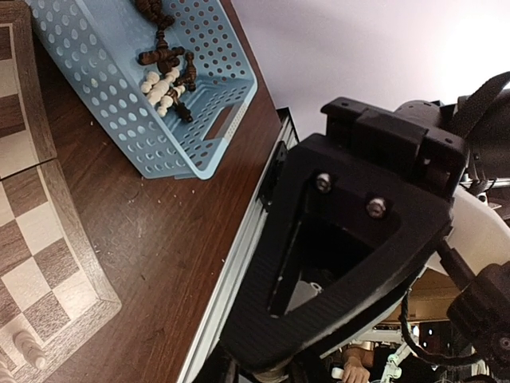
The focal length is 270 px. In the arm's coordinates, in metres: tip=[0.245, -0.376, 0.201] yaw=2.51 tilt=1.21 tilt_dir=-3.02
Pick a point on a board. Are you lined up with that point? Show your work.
Board: at (57, 294)
Spot straight below the gripper: (74, 292)
Gap right in the picture ≈ -0.015 m
Gap up in the picture ≈ -0.003 m
Picture right, in the arm's axes = (cos(yaw), sin(yaw)) = (cos(2.51), sin(2.51)) = (-0.807, 0.590)
Picture up, in the arm's axes = (-sin(yaw), cos(yaw)) = (-0.590, -0.807)
Move = gap right * picture right + gap up * picture up = -0.015 * (-0.807, 0.590) + (-0.003) * (-0.590, -0.807) = (0.014, -0.006) m
Goal = tip + move = (0.245, -0.376) + (0.014, -0.006) = (0.259, -0.382) m
Distance to move = sqrt(0.014^2 + (-0.006)^2) = 0.015 m
Lined up (within 0.02 m)? 0.015 < 0.02, so yes
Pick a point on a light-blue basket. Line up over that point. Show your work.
Light-blue basket: at (94, 39)
Spot straight below the gripper: (74, 292)
Gap right in the picture ≈ -0.054 m (measured parallel to the ground, though from here the point appears right of the landing spot)
Gap up in the picture ≈ 0.176 m
Picture right, in the arm's axes = (cos(yaw), sin(yaw)) = (cos(2.51), sin(2.51)) = (-0.807, 0.590)
Picture up, in the arm's axes = (-sin(yaw), cos(yaw)) = (-0.590, -0.807)
Move = gap right * picture right + gap up * picture up = -0.054 * (-0.807, 0.590) + 0.176 * (-0.590, -0.807) = (-0.060, -0.174) m
Goal = tip + move = (0.245, -0.376) + (-0.060, -0.174) = (0.185, -0.550) m
Distance to move = sqrt((-0.060)^2 + (-0.174)^2) = 0.184 m
Lined up before moving (within 0.02 m)? 0.184 >= 0.02, so no
